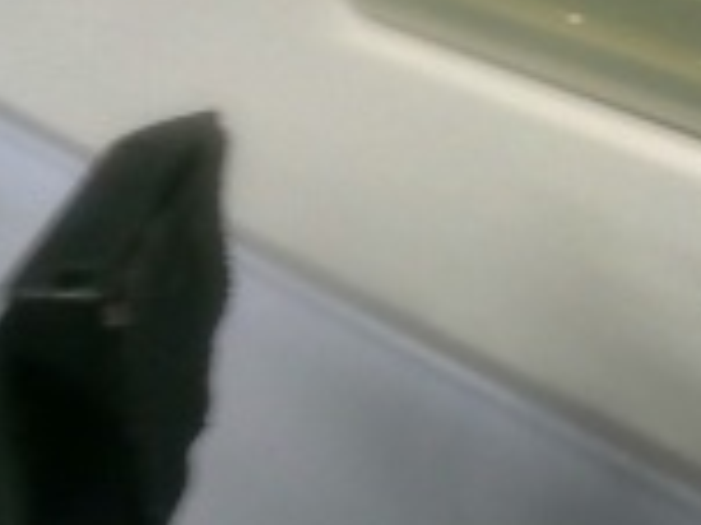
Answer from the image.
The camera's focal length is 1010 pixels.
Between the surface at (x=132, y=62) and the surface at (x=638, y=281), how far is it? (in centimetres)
Roughly 11.5 centimetres.
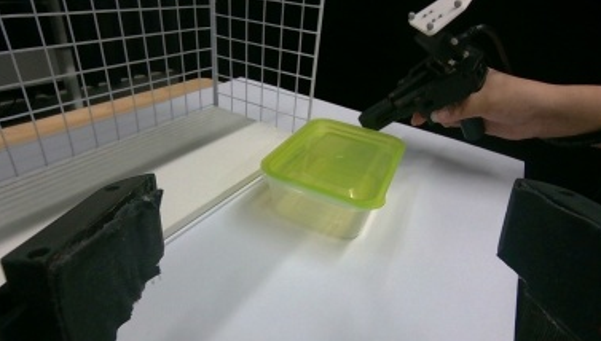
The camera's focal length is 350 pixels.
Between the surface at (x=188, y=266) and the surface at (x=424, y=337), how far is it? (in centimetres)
Roughly 17.5 centimetres.
